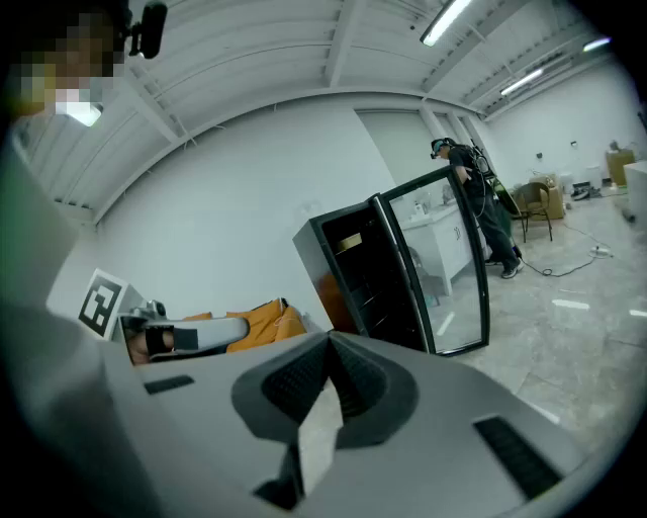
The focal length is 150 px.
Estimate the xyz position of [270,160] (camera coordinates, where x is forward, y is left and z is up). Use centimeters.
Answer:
(133.7, 57.6, 99.1)

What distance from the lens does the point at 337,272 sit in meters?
0.575

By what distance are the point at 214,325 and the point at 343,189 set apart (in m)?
1.592

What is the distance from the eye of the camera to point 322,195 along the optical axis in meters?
1.445

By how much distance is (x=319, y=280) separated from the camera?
0.726 meters

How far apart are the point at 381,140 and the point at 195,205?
246.3 cm

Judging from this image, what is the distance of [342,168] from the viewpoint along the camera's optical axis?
1.486 m

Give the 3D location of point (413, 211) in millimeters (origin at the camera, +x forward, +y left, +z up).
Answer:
(629, -395, 212)

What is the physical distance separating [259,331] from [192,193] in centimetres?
150.2

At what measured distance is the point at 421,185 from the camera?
56.6 centimetres

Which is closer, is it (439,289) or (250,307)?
(439,289)

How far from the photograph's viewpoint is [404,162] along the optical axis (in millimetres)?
1861

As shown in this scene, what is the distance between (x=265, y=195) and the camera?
1339 mm

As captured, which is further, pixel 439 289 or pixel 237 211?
pixel 237 211

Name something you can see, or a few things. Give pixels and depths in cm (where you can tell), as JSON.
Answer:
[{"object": "fridge", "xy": [374, 274], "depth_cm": 90.0}, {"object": "person", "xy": [485, 203]}]

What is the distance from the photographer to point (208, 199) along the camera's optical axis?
4.017 ft

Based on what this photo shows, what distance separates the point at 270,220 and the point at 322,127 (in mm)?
1238
